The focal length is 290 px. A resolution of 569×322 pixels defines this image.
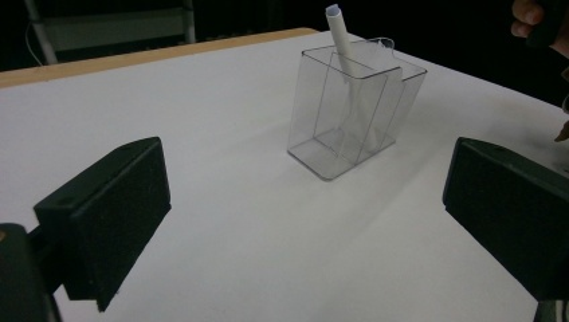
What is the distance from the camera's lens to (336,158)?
255 mm

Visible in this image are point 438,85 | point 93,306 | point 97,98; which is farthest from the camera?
point 438,85

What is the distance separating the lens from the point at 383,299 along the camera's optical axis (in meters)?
0.18

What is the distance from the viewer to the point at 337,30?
25.5cm

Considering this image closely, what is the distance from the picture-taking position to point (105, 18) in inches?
62.20

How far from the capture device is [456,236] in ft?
0.77

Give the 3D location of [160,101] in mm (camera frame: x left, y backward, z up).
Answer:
(148, -349, 71)

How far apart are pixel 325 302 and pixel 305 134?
0.14 meters

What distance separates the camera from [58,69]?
419 mm

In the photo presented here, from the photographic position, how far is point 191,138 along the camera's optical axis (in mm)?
299

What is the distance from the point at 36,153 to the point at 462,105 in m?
0.54

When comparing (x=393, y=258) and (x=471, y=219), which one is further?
(x=393, y=258)

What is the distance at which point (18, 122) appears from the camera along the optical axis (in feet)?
0.94

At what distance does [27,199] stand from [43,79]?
0.26 meters

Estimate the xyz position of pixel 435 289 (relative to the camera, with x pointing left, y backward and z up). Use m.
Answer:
(-0.102, -0.194, -0.087)

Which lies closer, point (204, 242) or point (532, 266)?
point (532, 266)

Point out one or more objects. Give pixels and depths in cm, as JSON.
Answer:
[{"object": "pen", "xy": [342, 40], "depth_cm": 26.1}, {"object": "container", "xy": [352, 113], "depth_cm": 22.9}]

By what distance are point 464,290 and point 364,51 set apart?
23.0cm
